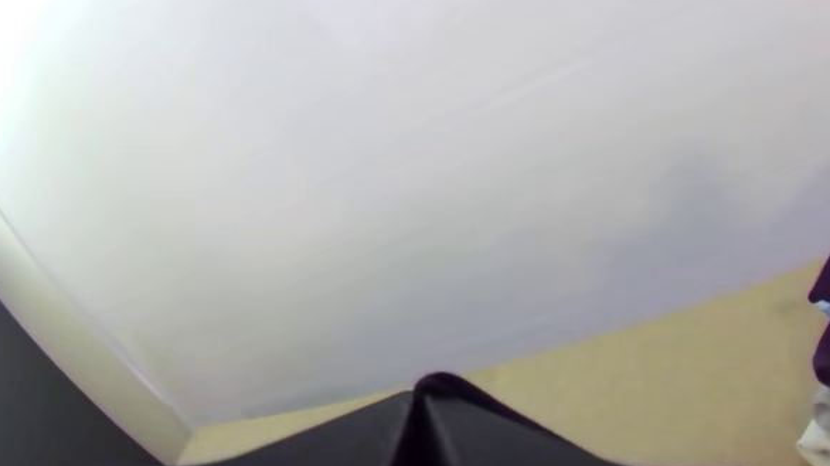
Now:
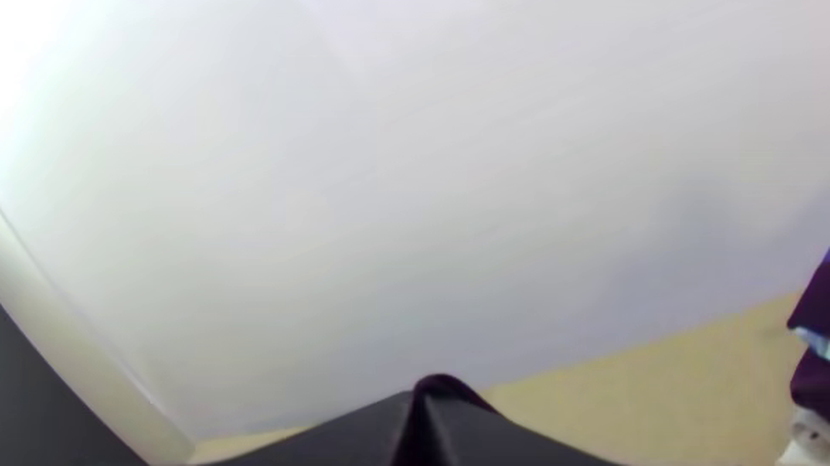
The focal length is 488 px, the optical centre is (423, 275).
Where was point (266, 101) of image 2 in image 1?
[256, 78]
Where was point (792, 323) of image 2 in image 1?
[813, 296]
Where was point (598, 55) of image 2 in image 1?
[598, 22]
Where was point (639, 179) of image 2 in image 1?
[644, 149]
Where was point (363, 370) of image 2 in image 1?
[363, 353]
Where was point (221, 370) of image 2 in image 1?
[220, 357]
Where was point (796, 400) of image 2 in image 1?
[820, 377]
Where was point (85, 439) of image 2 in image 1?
[88, 432]
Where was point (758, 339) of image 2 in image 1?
[773, 314]
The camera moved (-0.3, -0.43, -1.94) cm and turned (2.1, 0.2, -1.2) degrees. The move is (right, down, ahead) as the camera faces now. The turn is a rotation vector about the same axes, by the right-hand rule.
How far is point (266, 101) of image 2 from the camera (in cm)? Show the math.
In image 1: (256, 78)
Lens distortion: too large to triangulate
Estimated depth ≈ 52.0 cm
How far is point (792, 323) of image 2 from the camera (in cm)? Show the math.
In image 1: (813, 296)
Lens distortion: too large to triangulate
Estimated depth ≈ 21.6 cm
